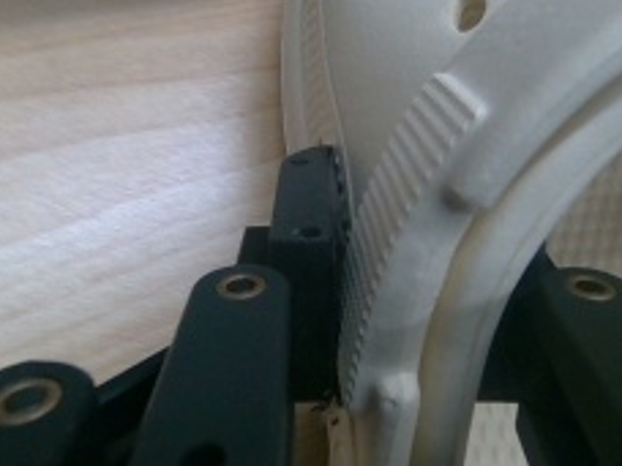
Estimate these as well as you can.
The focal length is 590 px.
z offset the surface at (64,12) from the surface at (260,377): 8.6 centimeters
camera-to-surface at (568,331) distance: 6.6 centimeters
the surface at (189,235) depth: 14.3 centimeters
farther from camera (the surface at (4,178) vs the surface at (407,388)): The surface at (4,178)
